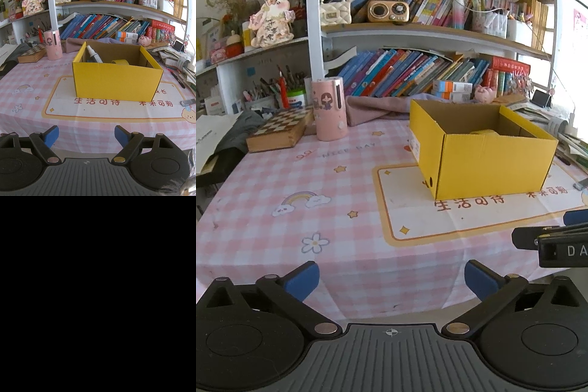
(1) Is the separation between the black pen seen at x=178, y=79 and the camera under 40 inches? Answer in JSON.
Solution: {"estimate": true}
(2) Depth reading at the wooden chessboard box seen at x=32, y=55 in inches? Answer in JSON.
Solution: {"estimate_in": 20.5}
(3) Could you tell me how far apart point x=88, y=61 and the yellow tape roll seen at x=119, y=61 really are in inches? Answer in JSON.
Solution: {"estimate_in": 6.5}
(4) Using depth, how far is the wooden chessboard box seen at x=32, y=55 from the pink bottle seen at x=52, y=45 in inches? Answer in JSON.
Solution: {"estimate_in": 5.6}
